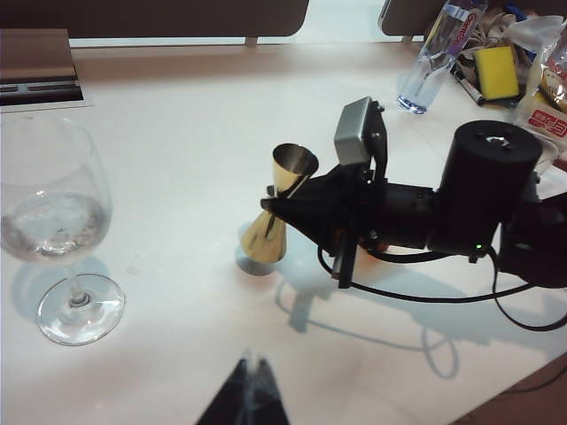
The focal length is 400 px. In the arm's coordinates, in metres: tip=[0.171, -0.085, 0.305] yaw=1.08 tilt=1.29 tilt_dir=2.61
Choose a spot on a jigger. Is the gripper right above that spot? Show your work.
Jigger: pixel (266, 232)
Where the gripper would land: below the picture
Error right in the picture ≈ 0.016 m
Error up in the picture ≈ 0.240 m
Picture right, in the arm's axes = (cos(yaw), sin(yaw)) = (cos(1.08), sin(1.08)) = (0.471, 0.882)
Picture up, in the arm's axes = (-sin(yaw), cos(yaw)) = (-0.882, 0.471)
Move = error right × picture right + error up × picture up = 0.016 × (0.471, 0.882) + 0.240 × (-0.882, 0.471) = (-0.204, 0.127) m
New position = tip + move = (0.171, -0.085) + (-0.204, 0.127) = (-0.033, 0.042) m
Length of the move = √((-0.204)² + 0.127²) = 0.240 m
Lined up (within 0.02 m)? 0.240 ≥ 0.02, so no
